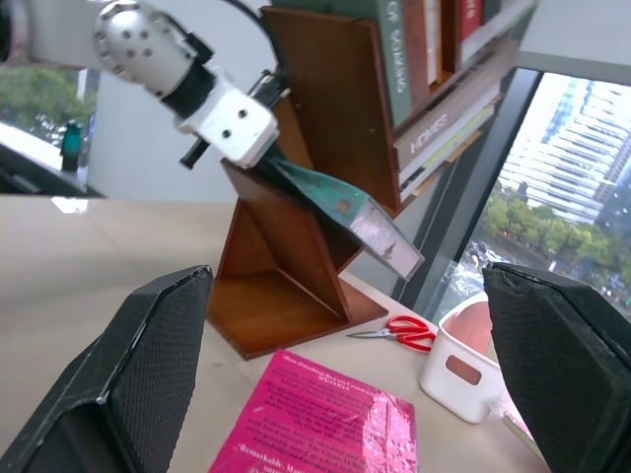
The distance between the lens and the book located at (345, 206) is 12 in.
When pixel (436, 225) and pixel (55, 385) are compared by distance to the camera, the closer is pixel (55, 385).
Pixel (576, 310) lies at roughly 3 in from the camera.
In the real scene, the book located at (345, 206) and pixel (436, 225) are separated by 31 in, point to point.
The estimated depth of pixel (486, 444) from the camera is 17 in.
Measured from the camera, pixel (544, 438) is 3 in away.
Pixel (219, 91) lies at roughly 12 in from the camera.
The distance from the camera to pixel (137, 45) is 11 in.
